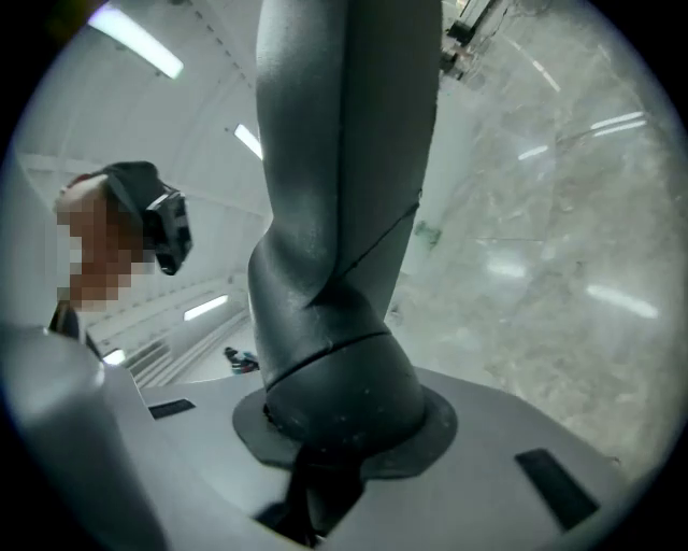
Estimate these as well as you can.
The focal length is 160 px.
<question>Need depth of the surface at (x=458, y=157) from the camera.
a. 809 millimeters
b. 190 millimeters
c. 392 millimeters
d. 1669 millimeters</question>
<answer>a</answer>
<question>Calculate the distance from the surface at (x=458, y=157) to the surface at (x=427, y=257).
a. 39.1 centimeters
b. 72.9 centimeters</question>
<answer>b</answer>
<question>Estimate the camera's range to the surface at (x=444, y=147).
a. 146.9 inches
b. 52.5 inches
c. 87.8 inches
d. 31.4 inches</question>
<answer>d</answer>
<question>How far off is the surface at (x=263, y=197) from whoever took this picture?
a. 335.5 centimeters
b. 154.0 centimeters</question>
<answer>a</answer>
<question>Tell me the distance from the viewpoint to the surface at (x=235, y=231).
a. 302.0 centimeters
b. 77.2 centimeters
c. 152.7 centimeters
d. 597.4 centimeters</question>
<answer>a</answer>
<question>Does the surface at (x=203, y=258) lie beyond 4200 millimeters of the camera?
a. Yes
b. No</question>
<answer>b</answer>
